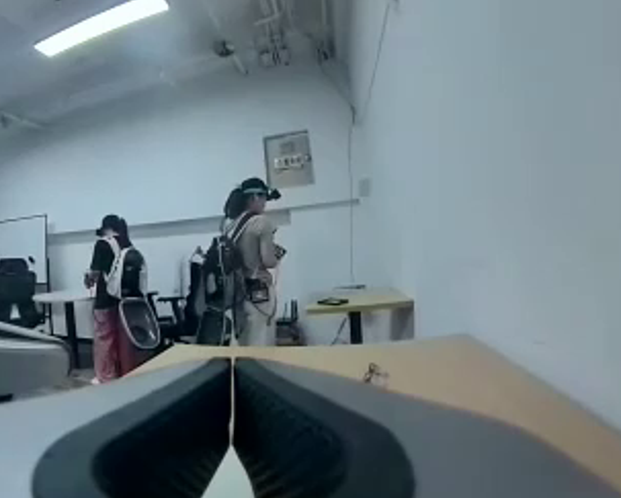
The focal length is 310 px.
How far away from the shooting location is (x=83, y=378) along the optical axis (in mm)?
2369

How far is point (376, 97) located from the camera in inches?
78.60

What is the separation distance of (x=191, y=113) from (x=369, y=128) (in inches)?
77.38

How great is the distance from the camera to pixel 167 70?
2661 millimetres

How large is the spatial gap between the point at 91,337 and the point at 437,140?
13.212 ft

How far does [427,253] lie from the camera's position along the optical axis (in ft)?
4.964

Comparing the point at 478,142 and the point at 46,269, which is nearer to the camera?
the point at 478,142

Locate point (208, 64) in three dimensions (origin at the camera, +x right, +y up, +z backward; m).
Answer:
(-1.042, 2.006, -2.866)

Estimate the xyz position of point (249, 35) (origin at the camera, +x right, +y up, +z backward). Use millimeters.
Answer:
(-516, 2092, -2581)

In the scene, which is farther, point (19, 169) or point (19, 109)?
point (19, 169)

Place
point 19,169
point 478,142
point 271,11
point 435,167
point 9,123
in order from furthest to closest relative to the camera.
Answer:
point 19,169, point 9,123, point 271,11, point 435,167, point 478,142

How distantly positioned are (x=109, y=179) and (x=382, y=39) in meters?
3.225

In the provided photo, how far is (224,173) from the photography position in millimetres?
3069

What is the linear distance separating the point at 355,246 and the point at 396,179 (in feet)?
4.021

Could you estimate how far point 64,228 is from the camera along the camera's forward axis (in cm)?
313.3

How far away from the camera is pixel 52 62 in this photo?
7.311ft

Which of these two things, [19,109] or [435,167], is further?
[19,109]

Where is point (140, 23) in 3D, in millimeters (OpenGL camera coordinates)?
(-1525, 2144, -2160)

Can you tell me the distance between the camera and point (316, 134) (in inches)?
119.44

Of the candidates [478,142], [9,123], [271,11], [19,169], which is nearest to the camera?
[478,142]

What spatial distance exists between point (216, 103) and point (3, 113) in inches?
115.27

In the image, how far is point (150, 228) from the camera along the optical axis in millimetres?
3112

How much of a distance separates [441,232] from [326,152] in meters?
1.985
